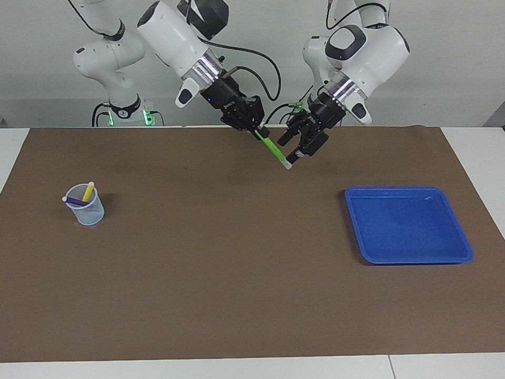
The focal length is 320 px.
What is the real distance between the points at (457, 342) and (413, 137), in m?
0.725
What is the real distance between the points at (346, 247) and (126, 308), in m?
0.643
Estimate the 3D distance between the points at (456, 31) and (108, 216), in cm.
188.0
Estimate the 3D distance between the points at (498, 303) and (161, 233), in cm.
95.6
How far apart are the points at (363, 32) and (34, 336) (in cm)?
105.0
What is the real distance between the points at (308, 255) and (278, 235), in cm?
10.3
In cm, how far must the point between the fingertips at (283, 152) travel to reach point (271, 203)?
28.7
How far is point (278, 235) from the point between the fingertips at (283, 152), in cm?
29.5
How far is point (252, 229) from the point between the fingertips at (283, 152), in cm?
29.6
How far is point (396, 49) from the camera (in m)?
0.645
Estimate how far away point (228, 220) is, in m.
1.005
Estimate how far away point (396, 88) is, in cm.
192.5
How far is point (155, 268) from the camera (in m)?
0.911
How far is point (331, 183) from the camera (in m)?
1.093
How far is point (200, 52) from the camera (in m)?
0.638
